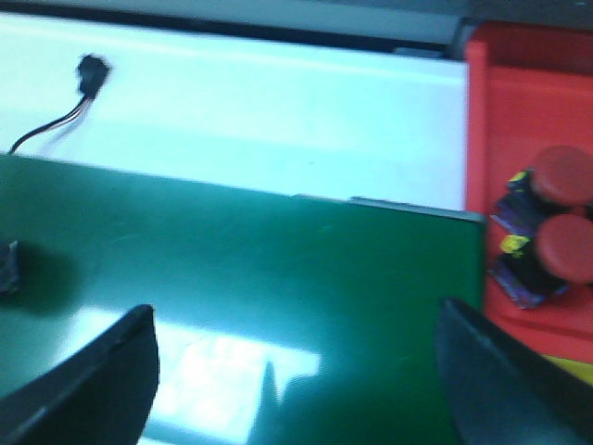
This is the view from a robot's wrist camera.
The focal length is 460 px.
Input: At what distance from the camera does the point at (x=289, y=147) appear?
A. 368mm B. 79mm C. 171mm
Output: A
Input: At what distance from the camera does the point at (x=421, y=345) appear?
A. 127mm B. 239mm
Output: B
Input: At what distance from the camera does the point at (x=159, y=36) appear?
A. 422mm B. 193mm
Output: A
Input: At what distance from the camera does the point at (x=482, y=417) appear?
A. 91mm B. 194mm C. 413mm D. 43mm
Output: A
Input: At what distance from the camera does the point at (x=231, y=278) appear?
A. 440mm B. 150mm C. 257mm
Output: C
